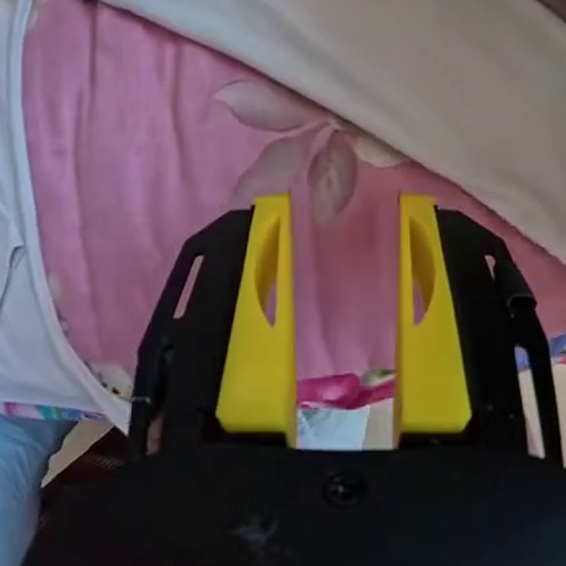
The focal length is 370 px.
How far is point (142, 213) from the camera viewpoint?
22.4cm

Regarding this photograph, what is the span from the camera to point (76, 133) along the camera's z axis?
0.732ft

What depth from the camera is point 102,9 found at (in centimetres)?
20.4

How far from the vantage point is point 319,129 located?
195 millimetres

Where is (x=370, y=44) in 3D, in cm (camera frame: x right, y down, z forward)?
(4.5, -12.8, 16.9)

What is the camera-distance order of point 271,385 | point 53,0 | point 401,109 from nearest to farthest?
1. point 271,385
2. point 401,109
3. point 53,0

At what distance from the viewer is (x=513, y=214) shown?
0.581 ft

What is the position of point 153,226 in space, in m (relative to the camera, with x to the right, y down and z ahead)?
(-0.081, -0.032, 0.225)

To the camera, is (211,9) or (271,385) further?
(211,9)

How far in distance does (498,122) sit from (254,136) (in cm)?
14.0

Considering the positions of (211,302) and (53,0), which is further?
(53,0)

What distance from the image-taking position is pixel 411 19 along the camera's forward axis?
0.161 meters

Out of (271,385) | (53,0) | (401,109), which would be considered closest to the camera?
(271,385)

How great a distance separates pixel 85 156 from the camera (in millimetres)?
224

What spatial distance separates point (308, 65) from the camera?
0.591 ft

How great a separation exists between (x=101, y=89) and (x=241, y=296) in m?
0.213

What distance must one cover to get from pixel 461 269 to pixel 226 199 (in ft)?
0.514

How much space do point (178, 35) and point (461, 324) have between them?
23.1 cm

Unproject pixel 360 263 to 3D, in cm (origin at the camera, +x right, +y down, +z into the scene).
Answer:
(4.4, -1.0, 21.1)

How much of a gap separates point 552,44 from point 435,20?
73 mm

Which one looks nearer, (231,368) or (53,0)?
(231,368)

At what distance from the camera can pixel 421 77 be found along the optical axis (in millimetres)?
168

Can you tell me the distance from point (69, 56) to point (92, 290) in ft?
0.545
